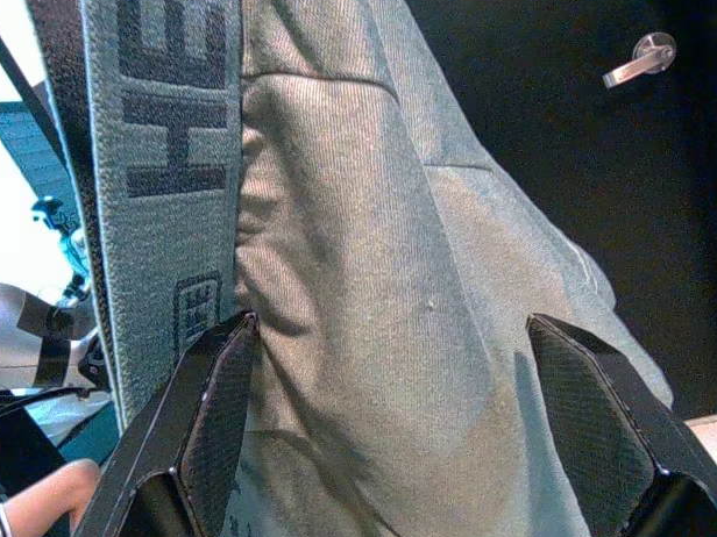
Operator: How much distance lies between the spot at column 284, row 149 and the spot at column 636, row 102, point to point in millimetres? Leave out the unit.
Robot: 891
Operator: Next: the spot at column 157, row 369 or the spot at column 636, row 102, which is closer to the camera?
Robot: spot at column 157, row 369
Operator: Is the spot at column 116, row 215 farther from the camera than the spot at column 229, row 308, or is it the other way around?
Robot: spot at column 229, row 308
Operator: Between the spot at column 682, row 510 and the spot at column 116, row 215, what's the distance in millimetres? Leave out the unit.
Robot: 102
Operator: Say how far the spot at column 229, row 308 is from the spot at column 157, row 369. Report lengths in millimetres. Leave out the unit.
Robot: 22
